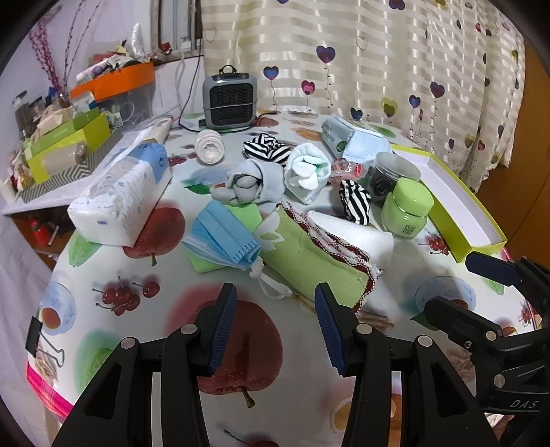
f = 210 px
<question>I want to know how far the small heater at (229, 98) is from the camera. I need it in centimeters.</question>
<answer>The camera is separated from the small heater at (229, 98) by 37.4 cm.</answer>
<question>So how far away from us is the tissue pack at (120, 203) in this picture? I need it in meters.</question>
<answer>In this image, the depth of the tissue pack at (120, 203) is roughly 0.171 m.</answer>
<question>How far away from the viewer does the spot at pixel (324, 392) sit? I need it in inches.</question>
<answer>Relative to the camera, the spot at pixel (324, 392) sits at a depth of 4.7 in.</answer>
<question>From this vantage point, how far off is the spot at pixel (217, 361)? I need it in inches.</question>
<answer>Measured from the camera, the spot at pixel (217, 361) is 2.8 in away.</answer>
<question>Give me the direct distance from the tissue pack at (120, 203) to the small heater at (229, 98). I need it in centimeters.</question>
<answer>In the real scene, the tissue pack at (120, 203) and the small heater at (229, 98) are separated by 33.0 cm, point to point.</answer>
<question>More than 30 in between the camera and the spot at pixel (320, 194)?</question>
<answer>no</answer>
